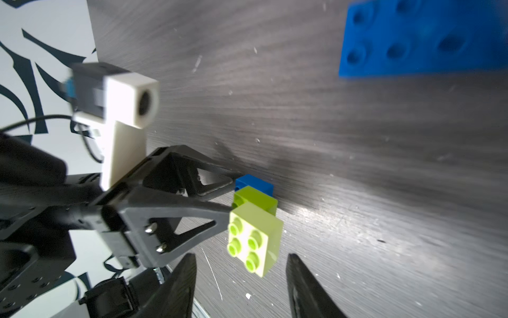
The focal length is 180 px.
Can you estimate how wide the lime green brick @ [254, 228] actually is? 3.8 cm.
